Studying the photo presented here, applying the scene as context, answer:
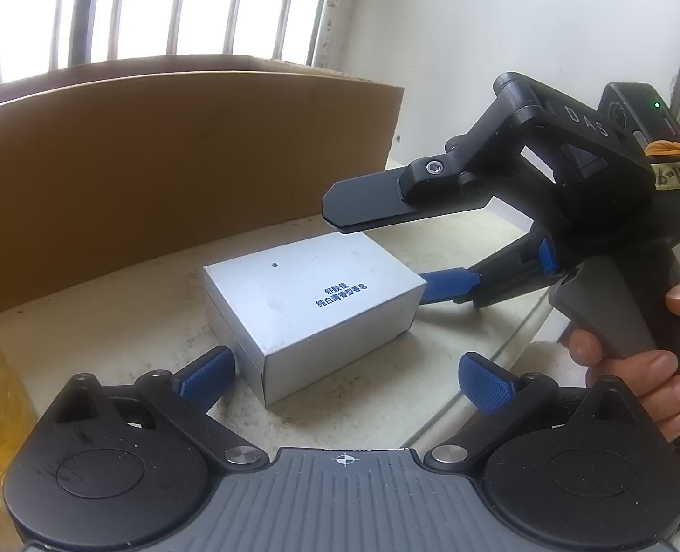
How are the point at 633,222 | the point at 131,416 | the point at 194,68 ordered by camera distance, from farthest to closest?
the point at 194,68 > the point at 633,222 > the point at 131,416

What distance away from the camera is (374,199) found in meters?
0.138

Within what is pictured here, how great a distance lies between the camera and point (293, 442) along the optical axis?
115mm

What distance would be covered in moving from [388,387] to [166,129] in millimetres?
161

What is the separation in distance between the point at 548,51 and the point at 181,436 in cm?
71.6

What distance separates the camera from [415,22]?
629mm

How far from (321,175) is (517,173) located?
0.510 feet

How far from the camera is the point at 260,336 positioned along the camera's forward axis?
11.2 centimetres

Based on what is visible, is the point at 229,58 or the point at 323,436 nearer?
the point at 323,436

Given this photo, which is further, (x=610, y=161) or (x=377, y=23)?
(x=377, y=23)

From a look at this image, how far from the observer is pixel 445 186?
12.4 centimetres

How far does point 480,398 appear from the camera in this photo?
0.343ft

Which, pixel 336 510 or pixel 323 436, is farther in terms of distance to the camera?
pixel 323 436

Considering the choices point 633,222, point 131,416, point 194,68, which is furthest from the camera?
point 194,68

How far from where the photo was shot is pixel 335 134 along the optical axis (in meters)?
0.232

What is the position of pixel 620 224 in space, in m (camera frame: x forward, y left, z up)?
(0.114, -0.121, 0.022)

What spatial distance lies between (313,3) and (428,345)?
32.57 inches

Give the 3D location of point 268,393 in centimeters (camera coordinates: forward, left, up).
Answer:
(12.0, 2.6, -4.3)

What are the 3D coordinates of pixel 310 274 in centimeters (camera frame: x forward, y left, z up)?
(14.0, 1.2, 0.1)

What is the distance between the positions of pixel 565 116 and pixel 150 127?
17.9cm

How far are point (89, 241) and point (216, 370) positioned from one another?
10.8 cm

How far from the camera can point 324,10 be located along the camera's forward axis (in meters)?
0.649

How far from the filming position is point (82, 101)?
0.111 metres
